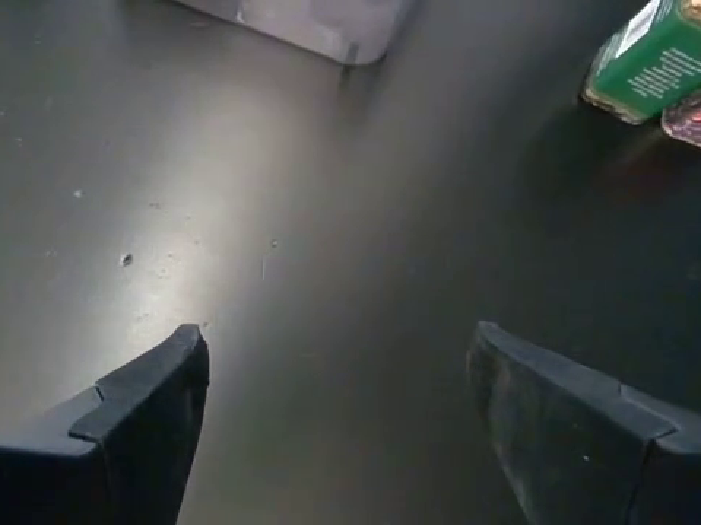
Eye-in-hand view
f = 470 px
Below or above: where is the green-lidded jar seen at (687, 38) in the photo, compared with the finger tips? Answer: above
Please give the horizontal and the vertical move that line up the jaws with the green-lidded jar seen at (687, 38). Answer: 18.2cm to the right; 8.2cm up
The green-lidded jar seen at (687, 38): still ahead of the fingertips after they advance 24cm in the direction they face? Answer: no
